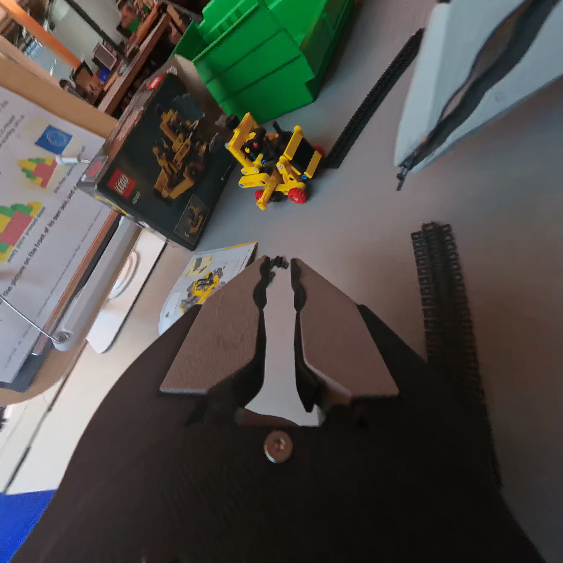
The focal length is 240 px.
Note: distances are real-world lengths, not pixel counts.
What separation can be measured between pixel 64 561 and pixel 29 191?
0.35 meters

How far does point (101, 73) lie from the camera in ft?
15.47

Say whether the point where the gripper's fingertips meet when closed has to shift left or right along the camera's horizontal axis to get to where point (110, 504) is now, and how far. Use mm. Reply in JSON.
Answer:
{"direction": "left", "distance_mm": 30}

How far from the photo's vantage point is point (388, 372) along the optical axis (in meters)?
0.07

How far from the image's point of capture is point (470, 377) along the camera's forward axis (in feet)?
0.37

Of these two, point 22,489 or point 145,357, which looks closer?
point 145,357

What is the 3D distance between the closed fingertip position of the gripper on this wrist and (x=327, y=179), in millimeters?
115

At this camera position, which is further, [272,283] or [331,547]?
[272,283]

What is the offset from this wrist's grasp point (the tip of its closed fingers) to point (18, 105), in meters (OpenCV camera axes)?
(-0.291, -0.180, 0.110)

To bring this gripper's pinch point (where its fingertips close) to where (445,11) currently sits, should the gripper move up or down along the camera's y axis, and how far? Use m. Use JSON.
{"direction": "up", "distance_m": 0.091}

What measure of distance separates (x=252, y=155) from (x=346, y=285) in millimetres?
157

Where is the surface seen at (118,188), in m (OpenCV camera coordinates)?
(-0.151, -0.086, 0.220)

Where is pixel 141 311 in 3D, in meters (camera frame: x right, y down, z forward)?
(-0.191, 0.041, 0.322)

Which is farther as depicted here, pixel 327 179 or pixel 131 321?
pixel 131 321

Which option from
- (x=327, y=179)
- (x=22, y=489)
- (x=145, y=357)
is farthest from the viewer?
(x=22, y=489)

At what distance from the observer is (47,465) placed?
30.0 centimetres

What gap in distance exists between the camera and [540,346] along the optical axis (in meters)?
0.10

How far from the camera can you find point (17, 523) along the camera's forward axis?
0.666 ft

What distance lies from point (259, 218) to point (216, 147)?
0.12 metres

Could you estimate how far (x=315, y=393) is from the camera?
0.234 ft

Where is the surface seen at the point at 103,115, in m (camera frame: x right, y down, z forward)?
(-0.225, -0.210, 0.299)

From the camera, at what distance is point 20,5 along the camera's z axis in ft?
13.73

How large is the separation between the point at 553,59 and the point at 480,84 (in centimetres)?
2.3

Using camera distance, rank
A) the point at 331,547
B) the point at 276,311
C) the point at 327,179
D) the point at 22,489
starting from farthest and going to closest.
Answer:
the point at 22,489 > the point at 327,179 > the point at 276,311 > the point at 331,547

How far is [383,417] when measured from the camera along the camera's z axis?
58 millimetres

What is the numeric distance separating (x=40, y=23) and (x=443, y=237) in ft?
26.20

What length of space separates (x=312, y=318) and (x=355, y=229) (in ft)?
0.39
